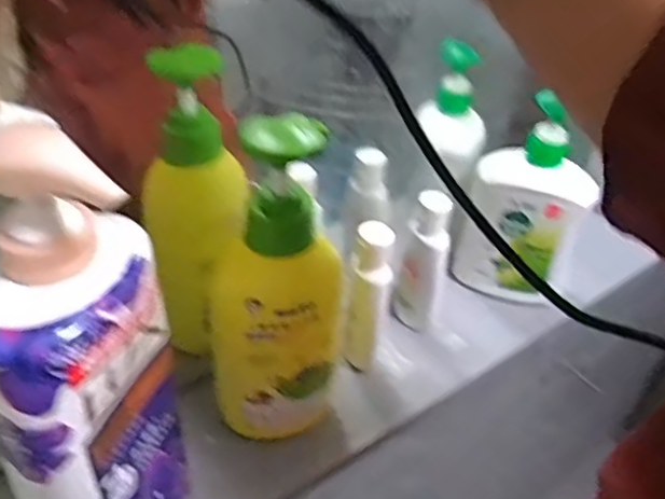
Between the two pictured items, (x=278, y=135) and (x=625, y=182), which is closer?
(x=625, y=182)

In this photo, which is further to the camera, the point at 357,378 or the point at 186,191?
the point at 357,378

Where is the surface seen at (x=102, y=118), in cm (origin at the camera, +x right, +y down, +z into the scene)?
(-20.7, -11.9, 57.3)

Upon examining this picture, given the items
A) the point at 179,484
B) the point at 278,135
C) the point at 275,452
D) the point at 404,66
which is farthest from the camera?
the point at 404,66

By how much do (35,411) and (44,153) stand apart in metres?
0.101

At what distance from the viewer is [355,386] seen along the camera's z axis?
0.482m

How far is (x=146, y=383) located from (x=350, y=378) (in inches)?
7.89

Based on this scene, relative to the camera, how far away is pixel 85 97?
566mm

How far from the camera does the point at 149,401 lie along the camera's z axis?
12.88 inches

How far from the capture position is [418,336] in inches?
20.42

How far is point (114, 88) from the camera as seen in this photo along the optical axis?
0.567m

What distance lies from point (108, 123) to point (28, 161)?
38.4 cm

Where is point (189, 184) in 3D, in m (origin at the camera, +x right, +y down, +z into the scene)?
(-0.092, -0.042, 0.408)

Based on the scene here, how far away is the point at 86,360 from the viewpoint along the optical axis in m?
0.251

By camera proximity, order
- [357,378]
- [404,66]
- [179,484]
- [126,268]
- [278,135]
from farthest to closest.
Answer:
[404,66] → [357,378] → [179,484] → [278,135] → [126,268]

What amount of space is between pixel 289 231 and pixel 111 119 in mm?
310

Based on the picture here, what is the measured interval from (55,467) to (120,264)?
0.090 metres

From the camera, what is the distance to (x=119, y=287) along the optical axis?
0.846 feet

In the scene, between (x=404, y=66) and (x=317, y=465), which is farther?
(x=404, y=66)

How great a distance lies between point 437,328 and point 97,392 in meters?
0.319

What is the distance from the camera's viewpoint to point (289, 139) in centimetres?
31.2

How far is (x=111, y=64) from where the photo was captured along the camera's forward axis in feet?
1.833

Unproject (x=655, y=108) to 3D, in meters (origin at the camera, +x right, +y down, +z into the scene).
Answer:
(0.088, -0.038, 0.168)
